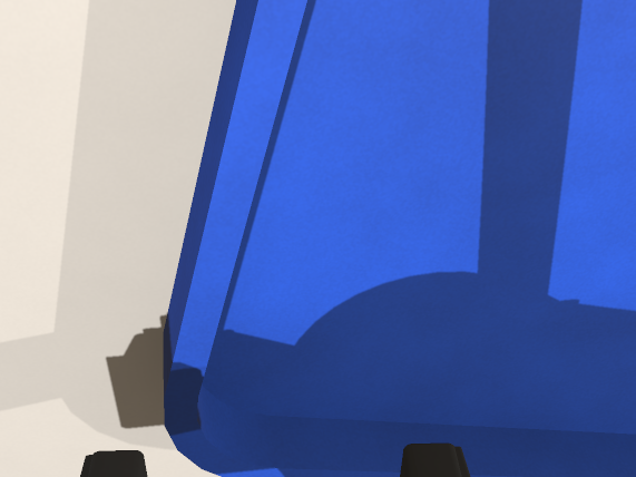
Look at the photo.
1. How far away is the point at (260, 449) from the hand's fingertips?
Around 1.8 inches to the point at (260, 449).
2. After going 4 inches forward, am I still short of the point at (592, 153)?
No.
3. In which direction and by how much should the end effector translate sideways to align with the point at (592, 153)?
2.6 inches to the right, more or less.
